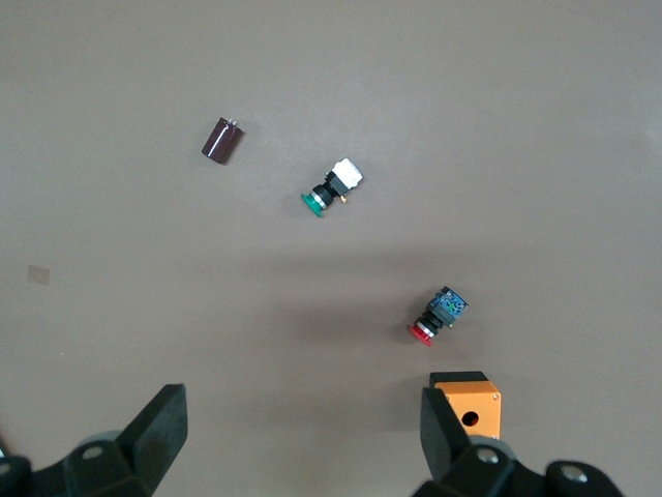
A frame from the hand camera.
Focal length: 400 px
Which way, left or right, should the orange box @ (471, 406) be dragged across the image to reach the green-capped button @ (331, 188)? left
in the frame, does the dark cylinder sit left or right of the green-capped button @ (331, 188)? left
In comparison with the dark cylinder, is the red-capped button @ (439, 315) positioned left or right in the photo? right
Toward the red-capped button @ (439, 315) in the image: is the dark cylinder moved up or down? down
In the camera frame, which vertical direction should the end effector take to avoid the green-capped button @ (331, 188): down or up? down
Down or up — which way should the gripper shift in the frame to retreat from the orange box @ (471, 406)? up
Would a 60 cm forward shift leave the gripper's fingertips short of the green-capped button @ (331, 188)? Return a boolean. False
